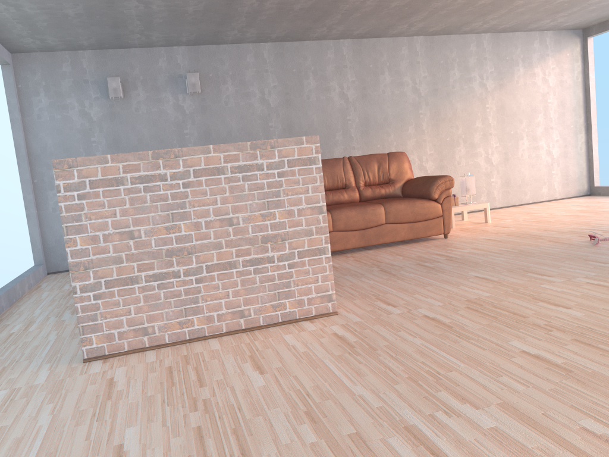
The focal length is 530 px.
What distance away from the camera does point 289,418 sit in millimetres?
1887

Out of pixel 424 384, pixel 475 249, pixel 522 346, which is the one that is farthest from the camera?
pixel 475 249

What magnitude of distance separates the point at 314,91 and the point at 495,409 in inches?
217

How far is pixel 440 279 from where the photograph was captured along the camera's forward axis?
371 centimetres

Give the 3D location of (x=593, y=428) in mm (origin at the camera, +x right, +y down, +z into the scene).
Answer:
(881, 607, 1605)

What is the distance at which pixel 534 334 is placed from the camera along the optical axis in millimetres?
2445

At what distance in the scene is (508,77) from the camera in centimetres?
753

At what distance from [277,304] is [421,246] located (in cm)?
252

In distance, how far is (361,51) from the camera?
22.6 feet

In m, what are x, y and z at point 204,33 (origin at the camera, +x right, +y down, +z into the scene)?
(-1.09, -2.15, 5.80)

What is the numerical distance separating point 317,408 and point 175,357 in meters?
1.02

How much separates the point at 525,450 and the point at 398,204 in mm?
3883

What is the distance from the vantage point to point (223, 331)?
2948 millimetres

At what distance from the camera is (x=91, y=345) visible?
276 centimetres

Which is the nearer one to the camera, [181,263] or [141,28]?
[181,263]

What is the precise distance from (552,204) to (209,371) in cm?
647

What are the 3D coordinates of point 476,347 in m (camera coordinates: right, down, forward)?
(0.77, 0.53, 2.36)

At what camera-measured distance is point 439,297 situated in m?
3.25

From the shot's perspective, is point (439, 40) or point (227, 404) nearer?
point (227, 404)

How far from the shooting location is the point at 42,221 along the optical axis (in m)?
5.98

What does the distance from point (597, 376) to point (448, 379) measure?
1.75 feet

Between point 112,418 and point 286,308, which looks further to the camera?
point 286,308

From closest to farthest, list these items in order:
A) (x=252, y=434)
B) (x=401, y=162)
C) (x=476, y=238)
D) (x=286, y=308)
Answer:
1. (x=252, y=434)
2. (x=286, y=308)
3. (x=476, y=238)
4. (x=401, y=162)
